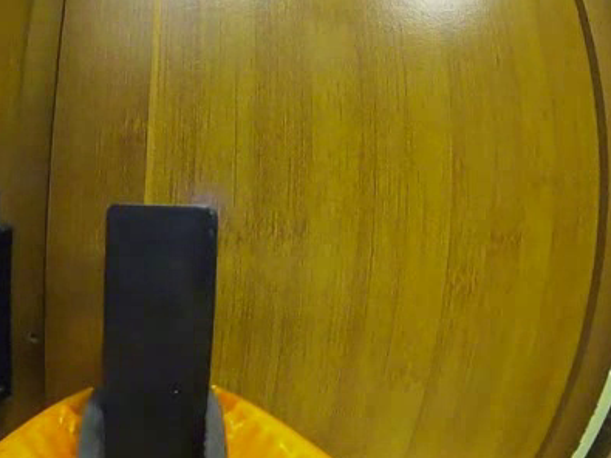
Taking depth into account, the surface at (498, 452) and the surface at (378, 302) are 12.1 centimeters apart.
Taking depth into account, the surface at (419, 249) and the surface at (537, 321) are 7.6 centimeters apart.
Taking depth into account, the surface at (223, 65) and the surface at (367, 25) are 6.3 centimeters apart.
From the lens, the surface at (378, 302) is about 19.3 centimeters away.
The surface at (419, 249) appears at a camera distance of 19.4 centimeters.
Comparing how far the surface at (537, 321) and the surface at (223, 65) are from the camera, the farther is the surface at (537, 321).
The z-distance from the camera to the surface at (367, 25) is 18.5 centimeters.
